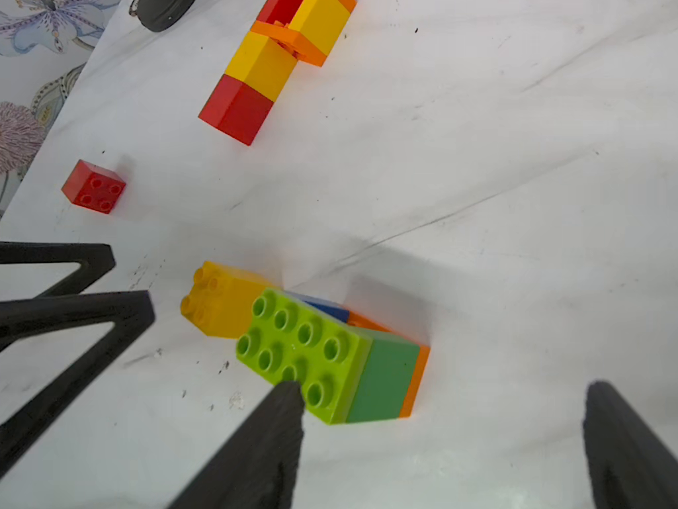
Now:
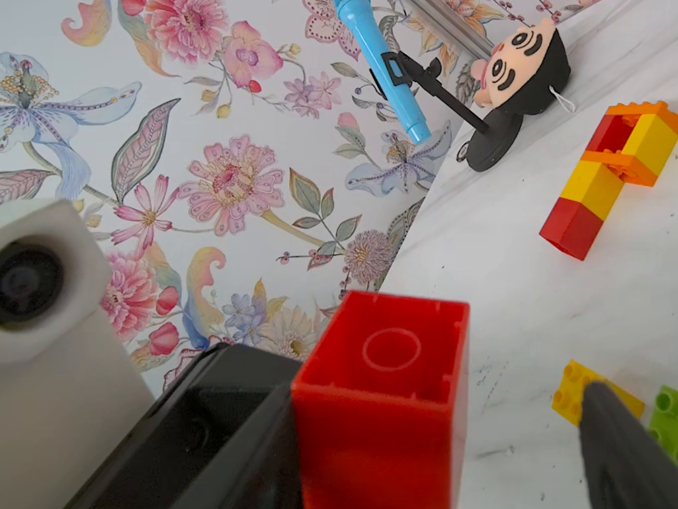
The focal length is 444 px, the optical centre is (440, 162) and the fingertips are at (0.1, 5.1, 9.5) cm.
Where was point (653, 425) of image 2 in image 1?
[250, 332]
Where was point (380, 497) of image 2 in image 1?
out of view
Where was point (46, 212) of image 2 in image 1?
out of view
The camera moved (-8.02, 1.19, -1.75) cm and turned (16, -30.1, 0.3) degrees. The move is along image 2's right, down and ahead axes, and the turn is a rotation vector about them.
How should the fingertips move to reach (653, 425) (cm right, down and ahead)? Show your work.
Same point in image 1: (250, 332)
Lens distortion: small
Corrected for the turn = (250, 332) rotated by (-16, 30.1, -0.3) degrees = (487, 476)
Shift in x = 487 - 653 = -166 px
Pixels from centre = 487 - 440 = 47 px
Depth = (focal length * move right - pixels from centre * move ahead) / shift = (444 * (-8.02) - 47 * (-1.75)) / (-166) = (-3560.88 - (-82.25)) / (-166) = -3478.63 / (-166) = 21.0 cm
Right of the camera ~ 10.1 cm
Down from the camera ~ 11.6 cm
From the fingertips = (right, down, depth) - fingertips = (10.1, 11.6, 21.0) - (0.1, 5.1, 9.5) = (10.0, 6.5, 11.5) cm
Between the fingers? no
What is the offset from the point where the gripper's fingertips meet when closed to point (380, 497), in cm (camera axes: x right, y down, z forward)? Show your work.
Same point in image 1: out of view, so can't triangulate
Depth ~ 8.0 cm
Right of the camera ~ -1.1 cm
Down from the camera ~ 5.6 cm
From the fingertips = (right, down, depth) - fingertips = (-1.1, 5.6, 8.0) - (0.1, 5.1, 9.5) = (-1.2, 0.5, -1.5) cm
Between the fingers? yes
